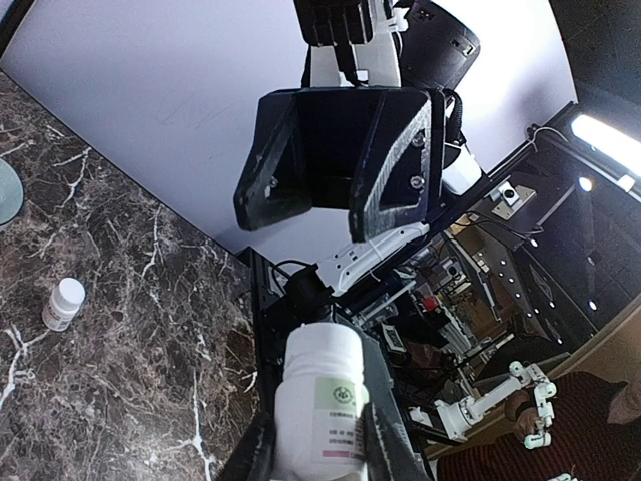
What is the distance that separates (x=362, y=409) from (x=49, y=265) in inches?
15.59

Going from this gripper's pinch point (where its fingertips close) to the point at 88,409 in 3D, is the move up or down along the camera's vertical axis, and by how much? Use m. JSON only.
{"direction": "down", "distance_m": 0.109}

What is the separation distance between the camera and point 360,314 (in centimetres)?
98.6

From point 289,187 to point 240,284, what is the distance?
50.3 cm

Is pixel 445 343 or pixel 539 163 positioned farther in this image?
pixel 445 343

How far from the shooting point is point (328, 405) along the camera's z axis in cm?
8.4

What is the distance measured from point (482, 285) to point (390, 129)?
2.528 ft

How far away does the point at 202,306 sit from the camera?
20.42 inches

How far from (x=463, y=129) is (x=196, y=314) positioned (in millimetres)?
667

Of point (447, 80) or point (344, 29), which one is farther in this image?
point (447, 80)

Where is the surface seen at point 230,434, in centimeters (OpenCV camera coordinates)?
(-10.4, 24.5, 38.4)

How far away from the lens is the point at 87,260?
0.38 meters

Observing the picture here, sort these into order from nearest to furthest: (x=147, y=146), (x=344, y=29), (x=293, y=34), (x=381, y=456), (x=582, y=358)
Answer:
1. (x=381, y=456)
2. (x=344, y=29)
3. (x=293, y=34)
4. (x=147, y=146)
5. (x=582, y=358)

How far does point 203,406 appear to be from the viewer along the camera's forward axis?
1.258 feet

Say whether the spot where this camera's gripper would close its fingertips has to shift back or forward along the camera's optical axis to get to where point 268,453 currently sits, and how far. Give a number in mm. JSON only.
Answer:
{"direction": "back", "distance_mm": 17}

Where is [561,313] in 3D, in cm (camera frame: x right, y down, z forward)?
(389.0, 110.9, 431.4)

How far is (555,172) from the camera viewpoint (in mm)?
685

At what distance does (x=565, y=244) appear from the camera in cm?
392.2

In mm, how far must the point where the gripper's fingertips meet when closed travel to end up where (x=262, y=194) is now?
88

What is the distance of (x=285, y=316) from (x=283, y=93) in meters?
0.48

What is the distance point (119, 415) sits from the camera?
283 mm

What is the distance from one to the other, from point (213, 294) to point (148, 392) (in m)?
0.25

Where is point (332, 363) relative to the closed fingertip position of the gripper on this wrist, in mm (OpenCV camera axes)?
(3, -18, 4)

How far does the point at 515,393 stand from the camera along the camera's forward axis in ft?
2.92

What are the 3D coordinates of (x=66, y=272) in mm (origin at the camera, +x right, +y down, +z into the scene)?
(-293, 36, 337)

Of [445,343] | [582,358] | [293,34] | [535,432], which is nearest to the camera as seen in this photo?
[293,34]

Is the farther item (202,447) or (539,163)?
(539,163)
